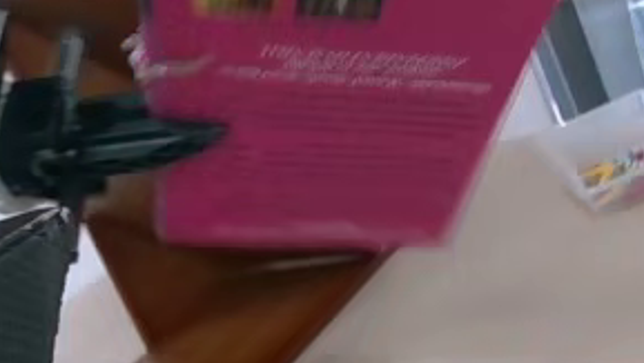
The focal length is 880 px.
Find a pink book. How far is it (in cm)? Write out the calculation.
Pixel: (346, 7)
Opposite edges: (140, 41), (528, 59)
Size in pixels = √((528 − 140)² + (59 − 41)²) = 388 px
True size ≈ 16.8 cm
Depth = focal length × true size / size in pixels = 880 × 16.8 / 388 = 38.1 cm
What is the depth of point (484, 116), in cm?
41.4
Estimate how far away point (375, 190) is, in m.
0.454
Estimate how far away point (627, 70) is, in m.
0.993
